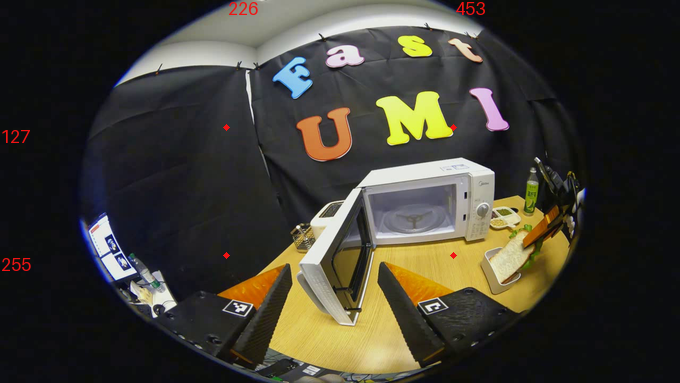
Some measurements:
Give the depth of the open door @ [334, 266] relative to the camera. 23.6 cm.
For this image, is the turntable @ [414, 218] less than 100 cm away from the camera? Yep.
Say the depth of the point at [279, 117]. 87.2 cm.
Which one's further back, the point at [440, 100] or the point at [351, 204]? The point at [440, 100].
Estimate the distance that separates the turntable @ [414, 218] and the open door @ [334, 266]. 45.3 cm.
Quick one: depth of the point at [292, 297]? 39.0 cm.
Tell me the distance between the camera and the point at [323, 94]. 79.9 cm.
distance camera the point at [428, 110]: 68.6 cm.
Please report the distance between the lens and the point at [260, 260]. 85.9 cm.
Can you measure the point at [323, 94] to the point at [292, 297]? 105.1 cm.
